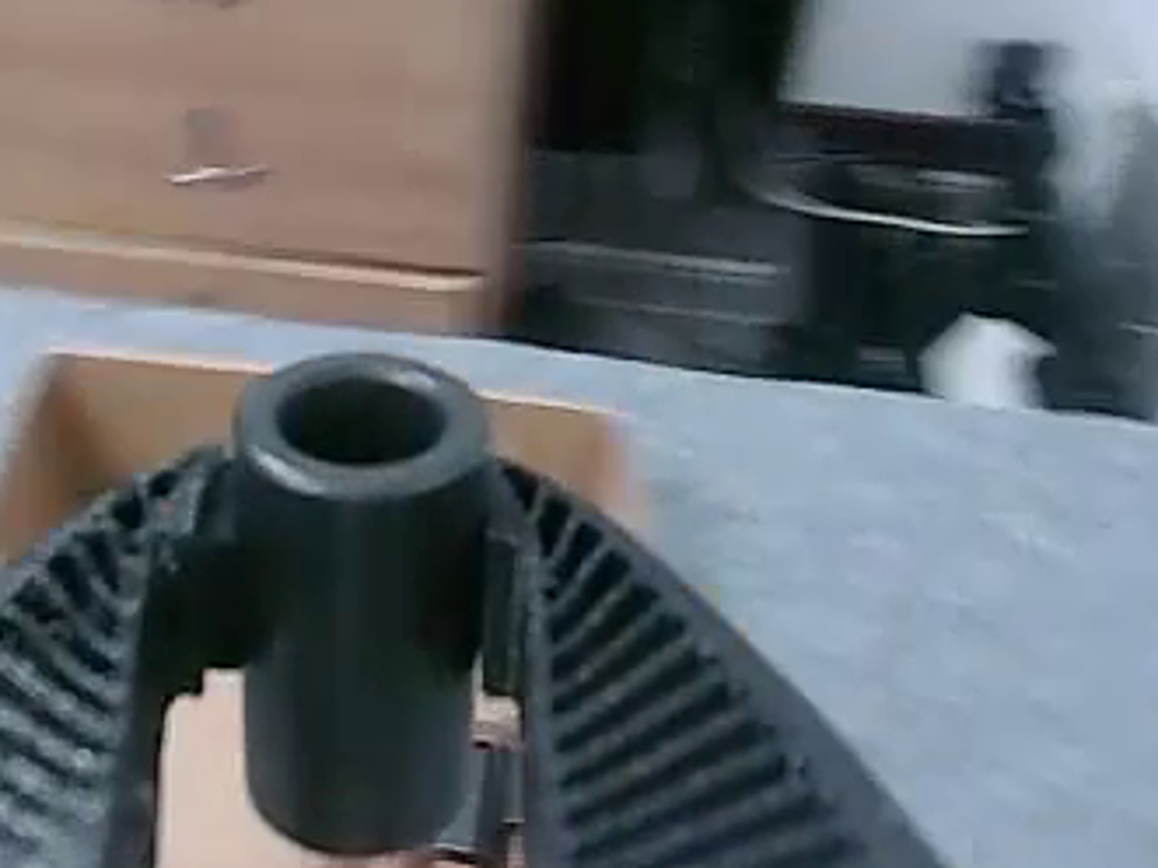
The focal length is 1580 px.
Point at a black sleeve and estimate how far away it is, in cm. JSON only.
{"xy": [358, 652], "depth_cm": 12.3}
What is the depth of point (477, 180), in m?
1.287
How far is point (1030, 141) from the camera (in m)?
1.380
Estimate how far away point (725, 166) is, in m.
1.673
